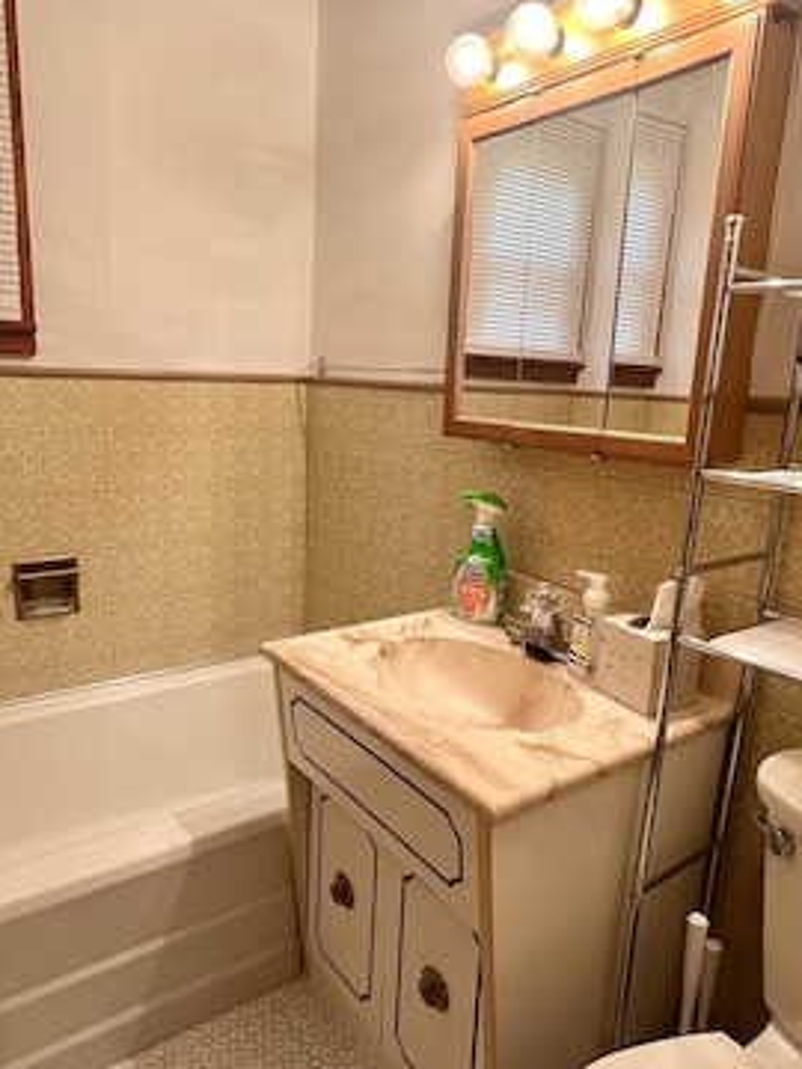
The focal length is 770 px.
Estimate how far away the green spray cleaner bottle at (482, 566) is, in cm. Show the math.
Edge pixels: (488, 492), (474, 623)
Actual size ≈ 27.3 cm
Size in the image = √((488 - 474)² + (623 - 492)²) = 132 px
Distance = focal length × actual size / size in the image = 770 × 27.3 / 132 = 159.2 cm
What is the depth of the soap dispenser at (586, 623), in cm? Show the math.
Edge pixels: (596, 571), (581, 676)
Actual size ≈ 18.4 cm
Size in the image = √((596 - 581)² + (676 - 571)²) = 106 px
Distance = focal length × actual size / size in the image = 770 × 18.4 / 106 = 133.7 cm
